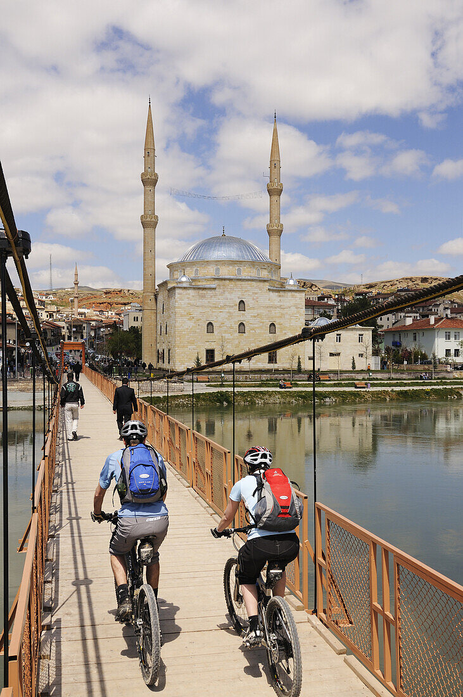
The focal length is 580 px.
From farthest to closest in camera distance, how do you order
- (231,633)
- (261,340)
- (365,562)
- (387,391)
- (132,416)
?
(261,340) > (387,391) > (132,416) > (365,562) > (231,633)

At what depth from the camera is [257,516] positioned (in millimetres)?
3387

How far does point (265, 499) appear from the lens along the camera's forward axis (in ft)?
11.1

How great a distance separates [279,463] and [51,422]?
435 inches

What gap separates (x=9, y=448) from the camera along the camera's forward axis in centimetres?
2303

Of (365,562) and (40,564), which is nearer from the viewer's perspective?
(40,564)

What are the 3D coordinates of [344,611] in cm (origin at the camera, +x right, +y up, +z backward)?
(81, -188, -412)

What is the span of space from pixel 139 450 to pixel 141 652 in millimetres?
1187

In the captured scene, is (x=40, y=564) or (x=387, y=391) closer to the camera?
(x=40, y=564)

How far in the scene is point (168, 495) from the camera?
827cm

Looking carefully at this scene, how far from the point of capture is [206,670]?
3.54 meters

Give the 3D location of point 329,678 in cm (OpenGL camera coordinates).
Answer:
(58, -197, -343)

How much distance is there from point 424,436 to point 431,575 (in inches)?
1024

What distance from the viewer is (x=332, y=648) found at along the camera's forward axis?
12.4ft

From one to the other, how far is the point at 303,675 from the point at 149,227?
5516 centimetres

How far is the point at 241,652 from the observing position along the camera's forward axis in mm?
3770

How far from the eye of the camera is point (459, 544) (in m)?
11.8

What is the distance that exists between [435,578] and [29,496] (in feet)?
44.9

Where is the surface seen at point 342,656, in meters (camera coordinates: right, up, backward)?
(0.72, -1.98, -3.71)

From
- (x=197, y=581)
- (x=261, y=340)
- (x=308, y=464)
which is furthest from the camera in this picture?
(x=261, y=340)

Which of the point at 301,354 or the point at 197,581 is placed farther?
the point at 301,354

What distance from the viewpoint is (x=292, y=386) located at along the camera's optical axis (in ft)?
141

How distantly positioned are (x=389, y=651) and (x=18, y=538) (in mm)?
9352
